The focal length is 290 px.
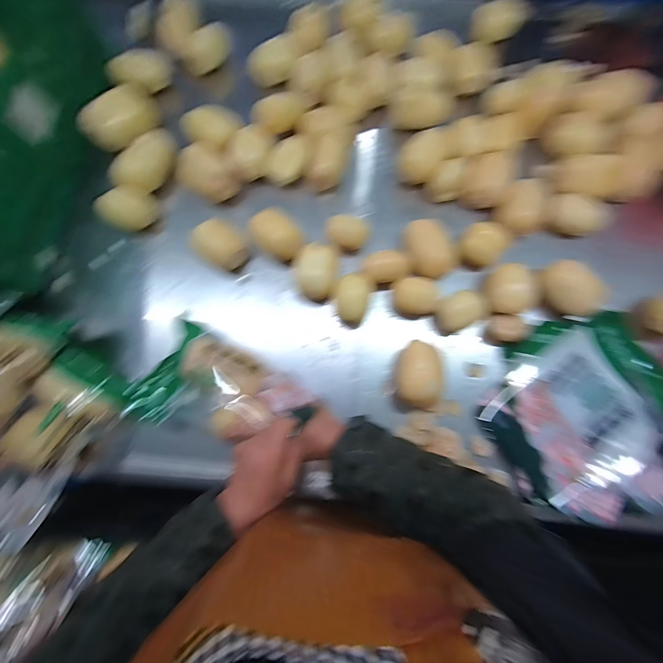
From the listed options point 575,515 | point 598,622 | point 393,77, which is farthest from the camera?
point 598,622

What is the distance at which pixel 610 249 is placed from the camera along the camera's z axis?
72.3 cm

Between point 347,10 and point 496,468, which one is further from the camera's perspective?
point 347,10

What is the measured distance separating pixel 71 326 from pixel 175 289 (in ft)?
0.562

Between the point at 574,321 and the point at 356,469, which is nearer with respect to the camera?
the point at 356,469

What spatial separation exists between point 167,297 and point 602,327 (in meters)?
0.786

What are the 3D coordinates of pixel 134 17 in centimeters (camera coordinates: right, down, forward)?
(-44.8, -71.2, 65.5)

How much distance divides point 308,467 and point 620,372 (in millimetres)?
577

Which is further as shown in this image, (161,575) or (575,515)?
(575,515)

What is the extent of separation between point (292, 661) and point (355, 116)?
2.494ft

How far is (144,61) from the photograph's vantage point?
0.605 meters

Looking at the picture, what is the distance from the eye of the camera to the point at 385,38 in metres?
0.608

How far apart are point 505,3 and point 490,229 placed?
1.710 ft

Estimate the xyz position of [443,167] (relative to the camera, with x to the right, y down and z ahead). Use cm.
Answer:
(21.5, -31.5, 55.5)

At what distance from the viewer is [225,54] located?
27.04 inches

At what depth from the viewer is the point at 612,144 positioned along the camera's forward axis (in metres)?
0.542

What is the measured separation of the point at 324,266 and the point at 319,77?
0.424 m

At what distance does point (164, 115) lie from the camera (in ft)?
2.097

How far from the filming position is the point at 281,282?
0.558 metres

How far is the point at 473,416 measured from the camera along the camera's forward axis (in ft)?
1.664

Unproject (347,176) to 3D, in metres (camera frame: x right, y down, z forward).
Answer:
(0.034, -0.324, 0.601)

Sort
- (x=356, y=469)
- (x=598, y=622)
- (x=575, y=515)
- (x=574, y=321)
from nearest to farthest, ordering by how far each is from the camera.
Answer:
(x=356, y=469), (x=575, y=515), (x=574, y=321), (x=598, y=622)

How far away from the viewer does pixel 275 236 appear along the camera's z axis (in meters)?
0.512
